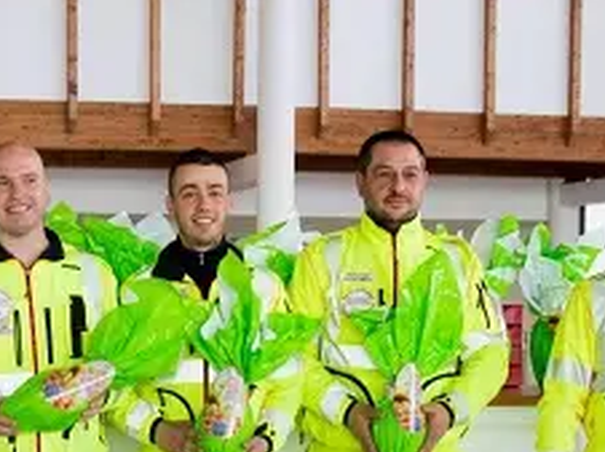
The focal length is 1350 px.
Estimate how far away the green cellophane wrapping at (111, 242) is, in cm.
418.0
